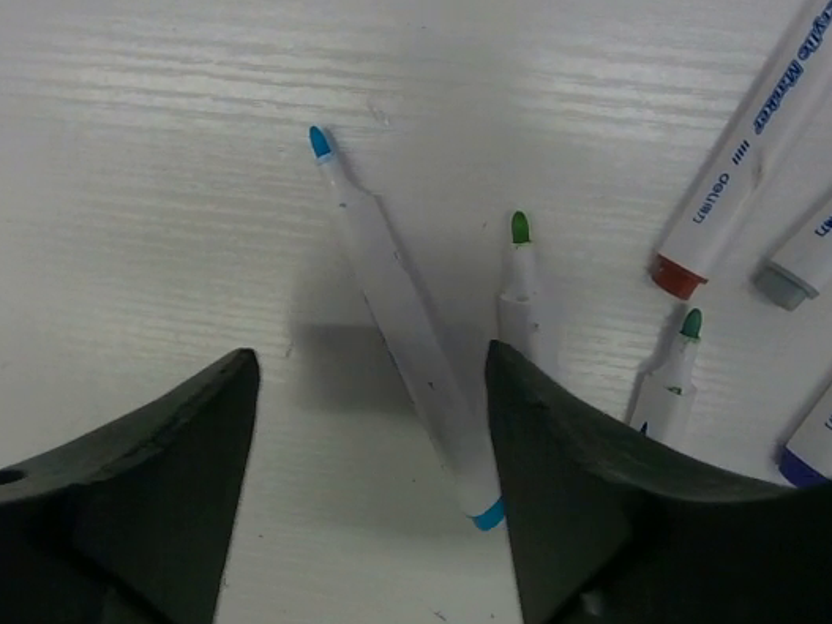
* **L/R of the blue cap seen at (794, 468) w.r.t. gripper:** Right
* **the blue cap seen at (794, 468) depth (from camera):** 0.154 m
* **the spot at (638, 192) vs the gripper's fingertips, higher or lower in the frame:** Higher
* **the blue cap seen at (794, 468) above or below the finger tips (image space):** Below
